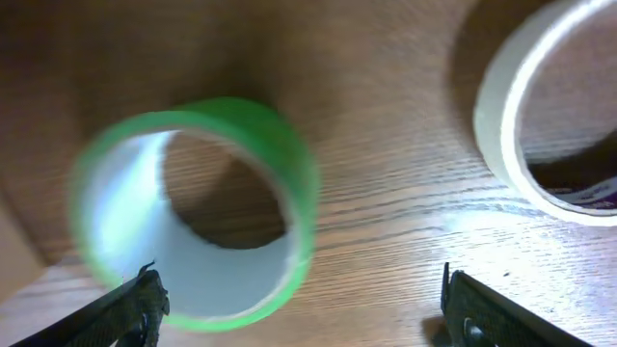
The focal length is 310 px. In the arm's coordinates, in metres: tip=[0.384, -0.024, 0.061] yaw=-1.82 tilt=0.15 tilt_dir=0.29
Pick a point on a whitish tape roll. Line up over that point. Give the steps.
Whitish tape roll: at (551, 24)
Going straight down, the gripper lands at: (309, 251)
Error right in the image: about 0.084 m
Error up in the image: about 0.080 m
Image right, in the arm's axes = (cos(yaw), sin(yaw)) = (cos(-1.82), sin(-1.82)) = (-0.247, -0.969)
Image up, in the arm's axes = (-sin(yaw), cos(yaw)) = (0.969, -0.247)
Move = error right * image right + error up * image up = 0.084 * (-0.247, -0.969) + 0.080 * (0.969, -0.247) = (0.057, -0.101) m
Target = tip + move = (0.384, -0.024) + (0.057, -0.101) = (0.441, -0.125) m
Length of the move = sqrt(0.057^2 + (-0.101)^2) = 0.116 m
Lined up to begin with (within 0.02 m)? 0.116 >= 0.02, so no
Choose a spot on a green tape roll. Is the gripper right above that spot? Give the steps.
Green tape roll: at (229, 285)
Going straight down, the gripper lands at: (309, 251)
Error right in the image: about -0.039 m
Error up in the image: about -0.033 m
Image right, in the arm's axes = (cos(yaw), sin(yaw)) = (cos(-1.82), sin(-1.82)) = (-0.247, -0.969)
Image up, in the arm's axes = (-sin(yaw), cos(yaw)) = (0.969, -0.247)
Move = error right * image right + error up * image up = -0.039 * (-0.247, -0.969) + (-0.033) * (0.969, -0.247) = (-0.022, 0.046) m
Target = tip + move = (0.384, -0.024) + (-0.022, 0.046) = (0.362, 0.022) m
Length of the move = sqrt((-0.022)^2 + 0.046^2) = 0.051 m
Lined up (within 0.02 m)? 0.051 >= 0.02, so no
